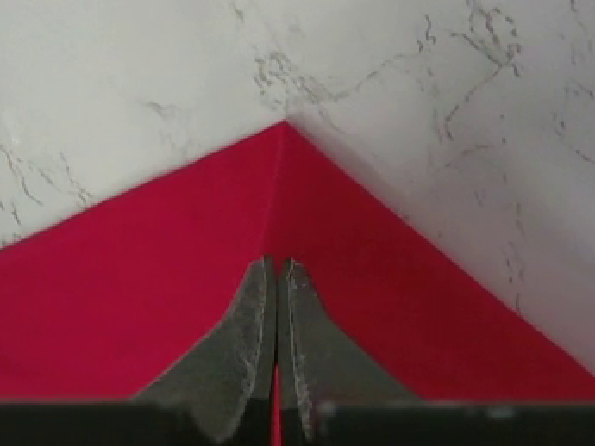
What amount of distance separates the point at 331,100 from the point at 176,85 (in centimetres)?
6.2

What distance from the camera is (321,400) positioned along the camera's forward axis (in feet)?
0.255

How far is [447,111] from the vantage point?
18.1 cm

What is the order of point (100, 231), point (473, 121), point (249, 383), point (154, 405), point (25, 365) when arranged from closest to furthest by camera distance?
point (154, 405) → point (249, 383) → point (473, 121) → point (100, 231) → point (25, 365)

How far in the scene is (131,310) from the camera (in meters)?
0.267

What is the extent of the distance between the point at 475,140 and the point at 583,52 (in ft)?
0.113

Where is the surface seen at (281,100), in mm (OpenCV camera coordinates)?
(-5, -38, 210)

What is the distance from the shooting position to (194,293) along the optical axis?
24.6 centimetres

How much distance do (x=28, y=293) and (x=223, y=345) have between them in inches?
9.24

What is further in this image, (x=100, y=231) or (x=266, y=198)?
(x=100, y=231)

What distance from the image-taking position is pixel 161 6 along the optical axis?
227 mm

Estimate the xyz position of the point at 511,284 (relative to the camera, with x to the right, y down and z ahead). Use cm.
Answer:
(5.8, 1.7, 18.3)

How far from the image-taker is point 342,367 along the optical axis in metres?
0.090

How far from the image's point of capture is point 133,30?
23.7cm

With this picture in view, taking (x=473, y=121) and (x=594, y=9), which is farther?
(x=473, y=121)

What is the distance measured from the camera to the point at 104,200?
10.42 inches

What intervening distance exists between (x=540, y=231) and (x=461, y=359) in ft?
0.134

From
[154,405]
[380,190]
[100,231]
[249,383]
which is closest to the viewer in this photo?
[154,405]

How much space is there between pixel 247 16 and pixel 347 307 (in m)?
0.095

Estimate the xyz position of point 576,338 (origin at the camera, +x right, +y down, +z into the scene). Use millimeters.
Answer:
(73, 30, 177)

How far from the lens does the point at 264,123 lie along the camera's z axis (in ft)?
0.705

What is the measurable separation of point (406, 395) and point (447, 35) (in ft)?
0.397

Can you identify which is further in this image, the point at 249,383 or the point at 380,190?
the point at 380,190
